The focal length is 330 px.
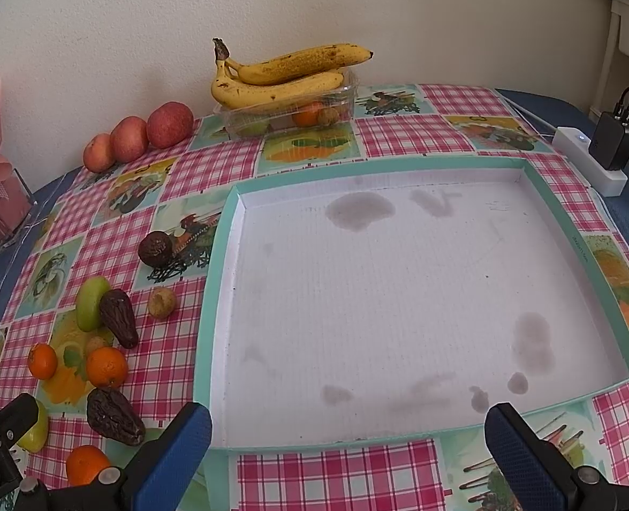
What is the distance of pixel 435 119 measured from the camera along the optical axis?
39.7 centimetres

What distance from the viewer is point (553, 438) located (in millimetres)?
137

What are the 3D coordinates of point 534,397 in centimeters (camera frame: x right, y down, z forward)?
(13.8, 8.4, 15.7)

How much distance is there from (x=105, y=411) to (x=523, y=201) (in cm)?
39.1

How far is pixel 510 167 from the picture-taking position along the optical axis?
0.27 meters

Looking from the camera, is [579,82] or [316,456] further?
[579,82]

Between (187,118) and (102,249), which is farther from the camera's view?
(187,118)

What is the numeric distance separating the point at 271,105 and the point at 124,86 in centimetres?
33.4

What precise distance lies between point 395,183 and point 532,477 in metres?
0.27

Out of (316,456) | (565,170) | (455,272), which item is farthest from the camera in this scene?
(565,170)

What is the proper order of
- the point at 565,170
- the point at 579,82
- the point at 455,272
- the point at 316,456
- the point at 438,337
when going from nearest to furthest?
the point at 316,456, the point at 438,337, the point at 455,272, the point at 565,170, the point at 579,82

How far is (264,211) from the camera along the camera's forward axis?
305mm

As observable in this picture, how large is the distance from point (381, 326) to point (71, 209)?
502 millimetres

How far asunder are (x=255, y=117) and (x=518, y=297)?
1.127 feet

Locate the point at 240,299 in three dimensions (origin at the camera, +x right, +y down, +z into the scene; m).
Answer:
(-0.056, 0.032, 0.244)

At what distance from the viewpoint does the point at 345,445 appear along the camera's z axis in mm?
146

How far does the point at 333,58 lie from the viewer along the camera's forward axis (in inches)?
14.69

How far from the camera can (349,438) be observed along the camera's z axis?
0.547ft

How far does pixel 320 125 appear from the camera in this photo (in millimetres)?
405

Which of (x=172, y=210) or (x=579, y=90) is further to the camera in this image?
(x=579, y=90)

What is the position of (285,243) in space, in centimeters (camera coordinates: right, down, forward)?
(-2.4, -1.0, 27.3)

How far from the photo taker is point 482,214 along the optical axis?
262 millimetres

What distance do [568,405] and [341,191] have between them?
0.842 feet
